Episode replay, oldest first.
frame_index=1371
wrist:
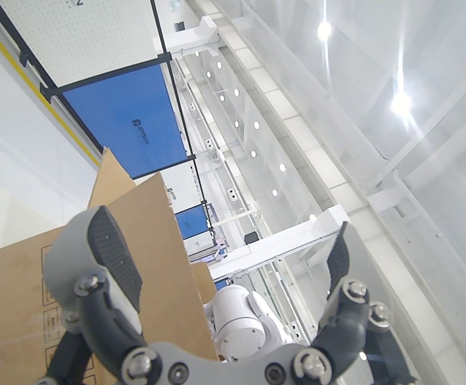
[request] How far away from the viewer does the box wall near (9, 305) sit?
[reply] Approx. 0.22 m
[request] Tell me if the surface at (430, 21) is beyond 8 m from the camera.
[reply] Nope
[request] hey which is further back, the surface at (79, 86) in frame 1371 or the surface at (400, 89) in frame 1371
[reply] The surface at (400, 89) in frame 1371
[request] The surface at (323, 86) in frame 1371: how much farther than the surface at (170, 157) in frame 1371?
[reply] Approx. 3.97 m
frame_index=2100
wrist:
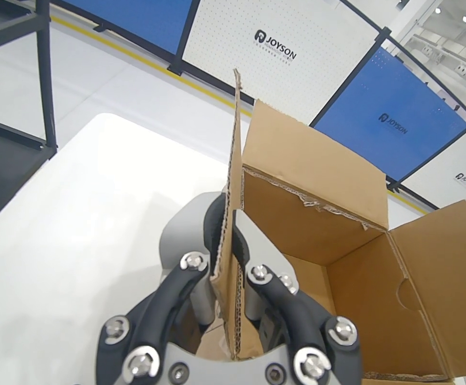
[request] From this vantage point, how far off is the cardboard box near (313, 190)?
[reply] Approx. 0.33 m
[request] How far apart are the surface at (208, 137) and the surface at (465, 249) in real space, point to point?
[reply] Approx. 1.71 m
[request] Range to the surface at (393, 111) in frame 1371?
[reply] Approx. 5.48 m
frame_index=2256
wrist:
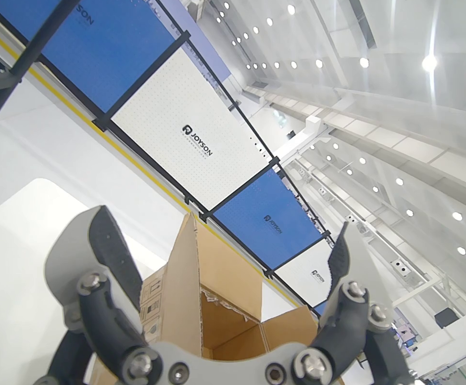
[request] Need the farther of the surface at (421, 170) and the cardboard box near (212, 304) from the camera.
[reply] The surface at (421, 170)
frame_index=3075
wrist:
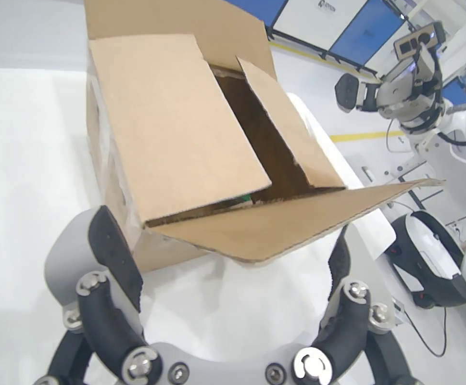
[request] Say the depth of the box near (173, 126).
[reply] Approx. 0.23 m
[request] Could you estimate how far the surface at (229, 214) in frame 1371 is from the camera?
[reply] Approx. 8.29 m
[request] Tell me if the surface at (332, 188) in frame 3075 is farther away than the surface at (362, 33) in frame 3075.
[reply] Nope
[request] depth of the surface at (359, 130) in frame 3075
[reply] Approx. 3.09 m
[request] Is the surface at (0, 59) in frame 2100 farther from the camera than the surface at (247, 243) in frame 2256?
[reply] Nope
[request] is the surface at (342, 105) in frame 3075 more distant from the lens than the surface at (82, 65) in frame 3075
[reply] Nope
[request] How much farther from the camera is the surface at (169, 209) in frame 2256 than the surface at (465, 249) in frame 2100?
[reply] 2.04 m
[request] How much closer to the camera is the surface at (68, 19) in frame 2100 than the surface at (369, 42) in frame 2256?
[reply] 3.30 m
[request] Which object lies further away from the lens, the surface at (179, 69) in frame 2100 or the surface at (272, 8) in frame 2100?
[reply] The surface at (179, 69) in frame 2100
